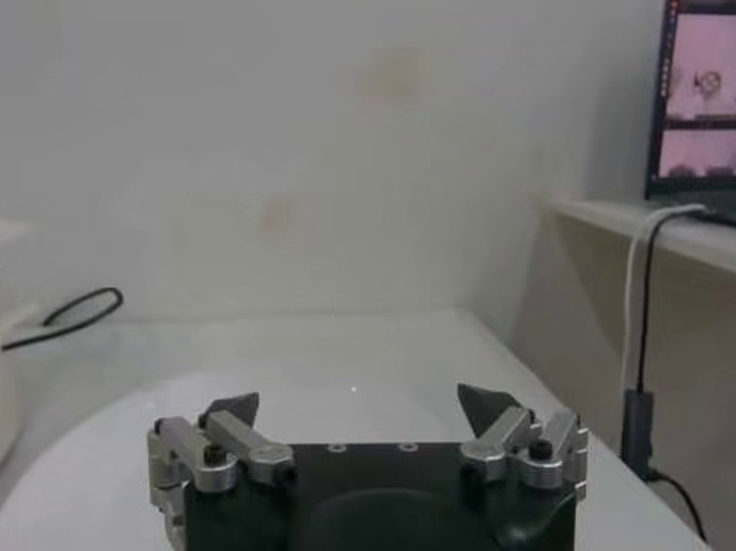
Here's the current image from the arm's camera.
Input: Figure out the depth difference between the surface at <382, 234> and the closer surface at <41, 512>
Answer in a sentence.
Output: Measured from the camera, the surface at <382, 234> sits behind the surface at <41, 512> by 383 millimeters.
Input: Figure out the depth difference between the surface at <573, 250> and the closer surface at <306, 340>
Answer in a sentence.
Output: Measured from the camera, the surface at <573, 250> sits behind the surface at <306, 340> by 129 millimeters.
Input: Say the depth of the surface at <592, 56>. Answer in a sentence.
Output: The surface at <592, 56> has a depth from the camera of 669 millimeters.
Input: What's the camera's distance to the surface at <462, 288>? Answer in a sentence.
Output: Relative to the camera, the surface at <462, 288> sits at a depth of 733 millimeters.
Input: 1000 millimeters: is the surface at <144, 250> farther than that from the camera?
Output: No
